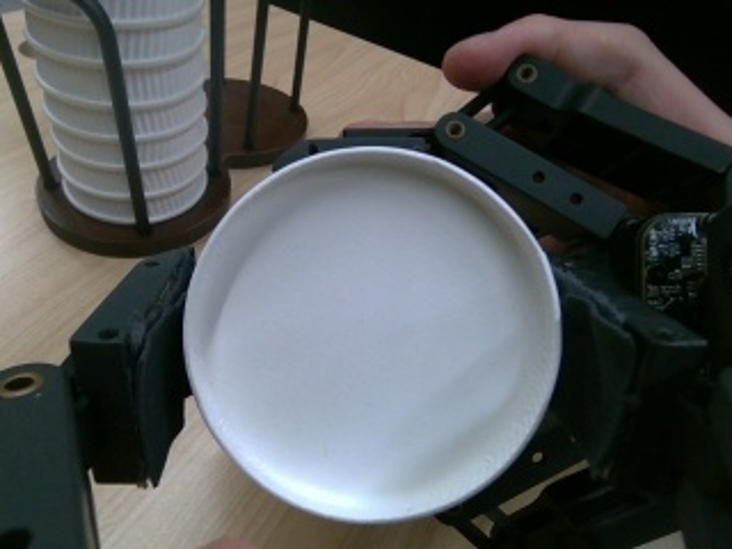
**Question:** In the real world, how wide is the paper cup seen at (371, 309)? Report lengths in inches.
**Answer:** 2.5

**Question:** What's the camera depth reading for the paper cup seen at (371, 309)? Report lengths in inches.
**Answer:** 3.4

